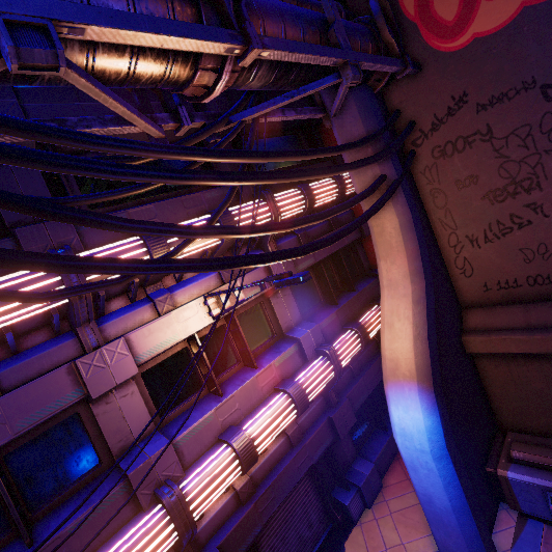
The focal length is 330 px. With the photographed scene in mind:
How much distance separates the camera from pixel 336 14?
554cm

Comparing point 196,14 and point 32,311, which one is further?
point 32,311

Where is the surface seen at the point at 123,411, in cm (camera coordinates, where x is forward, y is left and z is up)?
(666, 301, -264)

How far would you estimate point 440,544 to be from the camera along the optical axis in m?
7.92

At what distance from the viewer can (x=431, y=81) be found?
788cm

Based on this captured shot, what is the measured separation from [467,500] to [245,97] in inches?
367

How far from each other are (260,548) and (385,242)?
7988 mm

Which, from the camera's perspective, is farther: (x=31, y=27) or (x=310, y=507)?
(x=310, y=507)

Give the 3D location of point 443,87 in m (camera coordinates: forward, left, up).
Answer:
(7.77, -4.00, 4.53)

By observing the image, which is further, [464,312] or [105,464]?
[464,312]

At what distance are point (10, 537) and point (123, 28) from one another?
7457 mm

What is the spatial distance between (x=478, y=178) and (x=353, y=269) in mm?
5701

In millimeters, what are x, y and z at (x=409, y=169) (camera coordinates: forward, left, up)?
(8930, -3603, 2914)

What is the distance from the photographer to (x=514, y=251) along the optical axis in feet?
26.8

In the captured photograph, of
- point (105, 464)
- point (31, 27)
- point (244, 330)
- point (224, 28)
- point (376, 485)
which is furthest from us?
point (376, 485)

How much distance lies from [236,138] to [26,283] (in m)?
6.87

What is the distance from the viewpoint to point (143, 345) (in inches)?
263

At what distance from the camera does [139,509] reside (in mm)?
6227

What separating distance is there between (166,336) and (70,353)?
1.74 metres

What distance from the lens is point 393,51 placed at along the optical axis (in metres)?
7.23

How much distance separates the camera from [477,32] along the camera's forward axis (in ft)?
22.9

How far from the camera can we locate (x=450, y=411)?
26.3 ft

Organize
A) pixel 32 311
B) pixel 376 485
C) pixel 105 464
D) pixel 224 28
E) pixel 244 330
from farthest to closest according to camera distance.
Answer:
pixel 376 485 → pixel 244 330 → pixel 105 464 → pixel 32 311 → pixel 224 28
